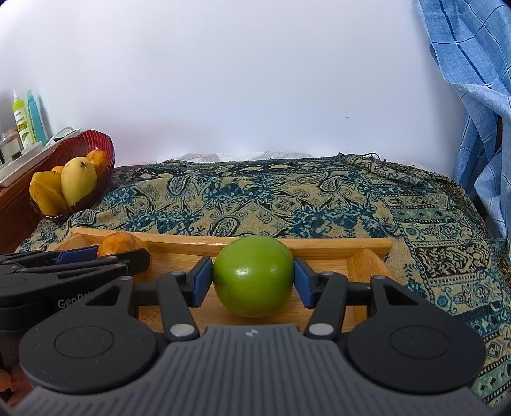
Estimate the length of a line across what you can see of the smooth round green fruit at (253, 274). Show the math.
Actual size ≈ 4.9 cm
Edge pixels: (253, 235), (253, 317)
Size in the image = 317 - 235 = 82 px
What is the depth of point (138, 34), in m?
0.39
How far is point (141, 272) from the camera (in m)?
0.17
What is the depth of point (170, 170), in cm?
44.8
